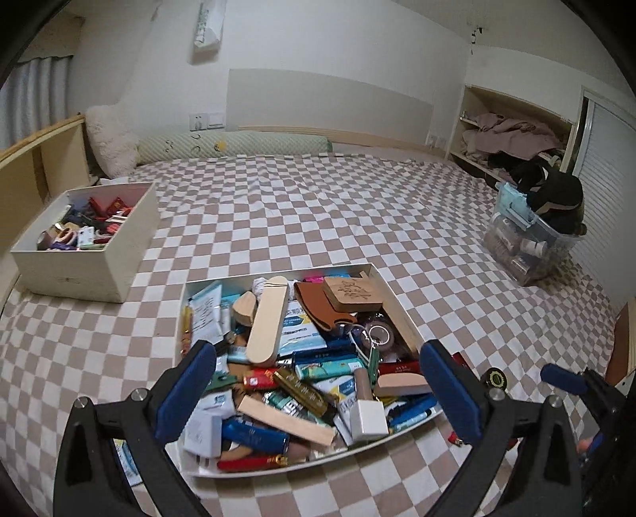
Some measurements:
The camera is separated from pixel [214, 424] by 18.6 centimetres.
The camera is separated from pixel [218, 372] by 22.7 centimetres.
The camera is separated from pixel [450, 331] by 36.6 centimetres.
